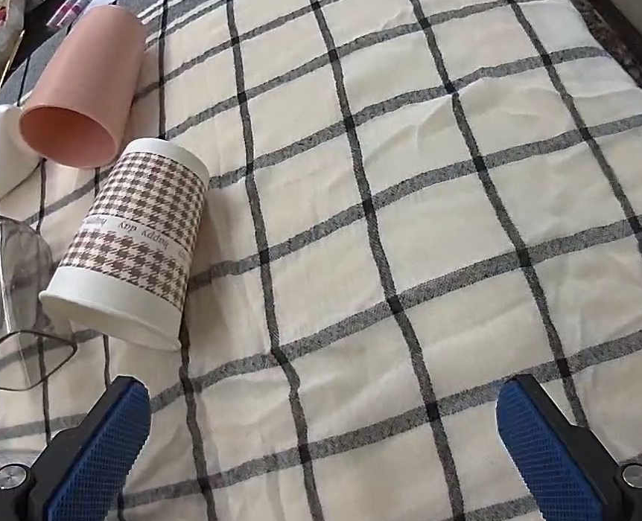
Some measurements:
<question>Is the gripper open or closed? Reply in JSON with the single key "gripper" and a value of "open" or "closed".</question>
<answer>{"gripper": "open"}</answer>
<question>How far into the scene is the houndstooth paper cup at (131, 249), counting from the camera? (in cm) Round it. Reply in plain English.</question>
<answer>The houndstooth paper cup at (131, 249) lies at roughly 19 cm from the camera.</answer>
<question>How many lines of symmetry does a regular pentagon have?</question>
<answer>Five lines</answer>
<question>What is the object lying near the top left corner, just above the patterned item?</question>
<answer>It is a plain pink cup lying on its side.</answer>
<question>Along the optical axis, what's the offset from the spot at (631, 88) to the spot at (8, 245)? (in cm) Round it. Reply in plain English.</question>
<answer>Relative to the spot at (631, 88), the spot at (8, 245) is further back by 4 cm.</answer>
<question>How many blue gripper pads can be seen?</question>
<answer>Two blue pads</answer>
